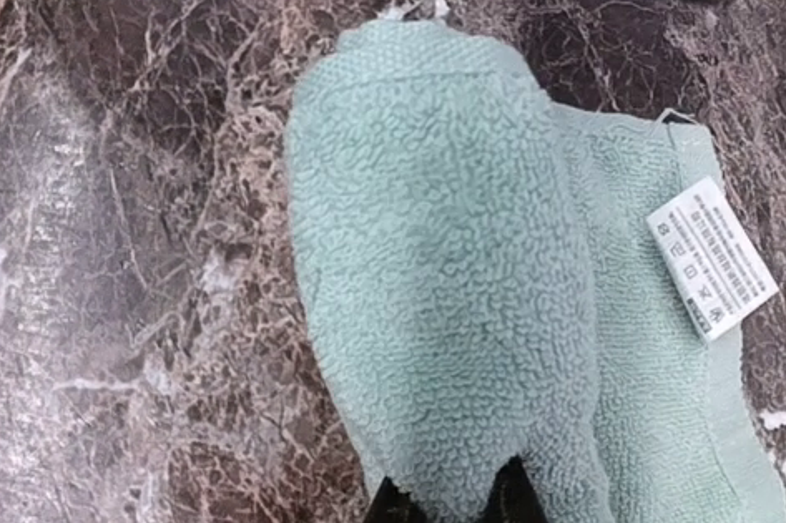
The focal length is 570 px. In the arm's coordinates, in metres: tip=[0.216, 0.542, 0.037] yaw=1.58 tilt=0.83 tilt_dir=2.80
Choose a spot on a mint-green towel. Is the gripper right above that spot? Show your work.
Mint-green towel: pixel (494, 311)
Going straight down, the gripper lands at: (453, 480)
Offset right in the picture ≈ -0.002 m
Offset up in the picture ≈ 0.029 m
Picture right, in the arm's axes = (cos(yaw), sin(yaw)) = (cos(1.58), sin(1.58)) = (-0.009, 1.000)
Picture up, in the arm's axes = (-sin(yaw), cos(yaw)) = (-1.000, -0.009)
Move = offset right × picture right + offset up × picture up = -0.002 × (-0.009, 1.000) + 0.029 × (-1.000, -0.009) = (-0.029, -0.002) m
Goal = tip + move = (0.216, 0.542) + (-0.029, -0.002) = (0.187, 0.540) m
Length of the move = √((-0.029)² + (-0.002)²) = 0.029 m
Lined up (within 0.02 m)? 0.029 ≥ 0.02, so no
